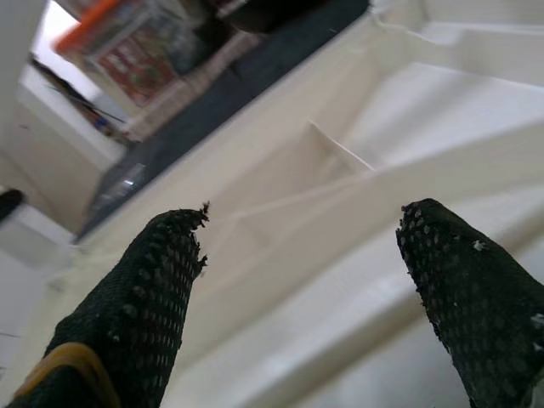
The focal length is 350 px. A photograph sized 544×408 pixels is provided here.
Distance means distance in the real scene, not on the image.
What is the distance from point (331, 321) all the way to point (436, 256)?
0.241ft

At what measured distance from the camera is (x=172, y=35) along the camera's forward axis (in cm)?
92.1

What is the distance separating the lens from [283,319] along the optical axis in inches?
6.33

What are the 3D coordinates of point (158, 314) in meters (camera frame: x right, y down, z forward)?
(-0.022, 0.022, 0.069)

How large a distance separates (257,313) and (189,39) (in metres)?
0.916

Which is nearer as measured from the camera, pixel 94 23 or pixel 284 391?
pixel 284 391

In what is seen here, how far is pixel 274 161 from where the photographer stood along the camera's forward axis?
0.233 metres

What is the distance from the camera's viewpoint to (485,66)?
20.1cm

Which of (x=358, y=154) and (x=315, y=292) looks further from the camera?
(x=358, y=154)

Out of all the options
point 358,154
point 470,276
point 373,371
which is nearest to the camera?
point 470,276

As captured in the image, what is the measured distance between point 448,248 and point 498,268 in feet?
0.038

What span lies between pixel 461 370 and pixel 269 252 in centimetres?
10.2

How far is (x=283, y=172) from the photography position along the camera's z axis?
231 mm

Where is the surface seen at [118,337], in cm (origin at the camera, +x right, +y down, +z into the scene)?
(-2.5, 2.3, 5.8)

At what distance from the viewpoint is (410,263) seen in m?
0.093

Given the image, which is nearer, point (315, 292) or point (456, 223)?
point (456, 223)

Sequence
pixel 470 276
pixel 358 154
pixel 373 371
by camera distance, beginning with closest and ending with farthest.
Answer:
pixel 470 276, pixel 373 371, pixel 358 154

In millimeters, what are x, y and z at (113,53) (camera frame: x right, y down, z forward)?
(-428, -406, 961)

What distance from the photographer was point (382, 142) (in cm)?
21.5

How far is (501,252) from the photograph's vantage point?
6.9 cm

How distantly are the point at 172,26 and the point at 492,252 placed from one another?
3.304 feet

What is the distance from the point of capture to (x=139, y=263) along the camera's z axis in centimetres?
6.9

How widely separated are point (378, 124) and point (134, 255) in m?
0.197
